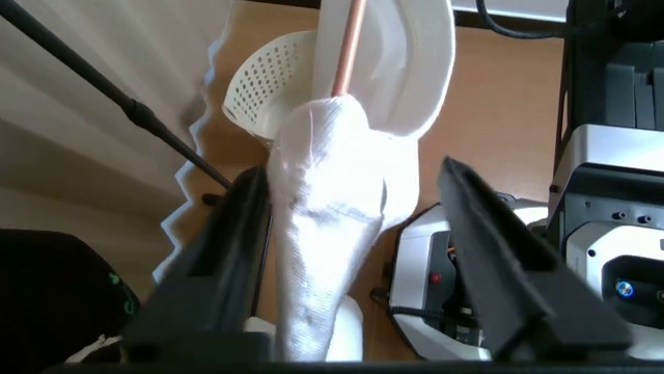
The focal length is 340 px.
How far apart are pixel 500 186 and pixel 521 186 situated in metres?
0.08

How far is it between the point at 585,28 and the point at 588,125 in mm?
142

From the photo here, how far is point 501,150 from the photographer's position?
1.30m

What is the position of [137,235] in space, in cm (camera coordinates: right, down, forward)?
(-62.4, 14.6, 107.2)

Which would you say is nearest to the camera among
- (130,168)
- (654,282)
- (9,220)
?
(654,282)

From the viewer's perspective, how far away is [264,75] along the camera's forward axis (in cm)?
121.8

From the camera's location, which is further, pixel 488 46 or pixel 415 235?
pixel 488 46

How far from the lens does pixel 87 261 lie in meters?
0.53

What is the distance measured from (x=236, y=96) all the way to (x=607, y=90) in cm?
99.9

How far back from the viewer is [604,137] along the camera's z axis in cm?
39.3

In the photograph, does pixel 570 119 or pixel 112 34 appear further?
pixel 112 34

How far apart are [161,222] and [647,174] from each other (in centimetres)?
129.2

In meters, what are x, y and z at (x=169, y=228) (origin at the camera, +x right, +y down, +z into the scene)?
(-0.620, 0.146, 1.280)

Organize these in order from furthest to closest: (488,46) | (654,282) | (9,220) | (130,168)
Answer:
(488,46) > (130,168) > (9,220) > (654,282)

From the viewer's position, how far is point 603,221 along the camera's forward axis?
1.297ft

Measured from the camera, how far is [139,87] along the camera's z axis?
0.94 m

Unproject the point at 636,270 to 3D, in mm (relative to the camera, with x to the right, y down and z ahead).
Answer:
(342, 90, 372)

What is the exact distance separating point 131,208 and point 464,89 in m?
1.31

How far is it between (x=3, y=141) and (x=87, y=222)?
295 millimetres

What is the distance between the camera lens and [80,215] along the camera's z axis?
82.0cm

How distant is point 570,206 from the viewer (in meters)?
0.41

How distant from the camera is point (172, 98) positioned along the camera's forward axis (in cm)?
113.3

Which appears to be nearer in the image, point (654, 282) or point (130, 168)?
point (654, 282)
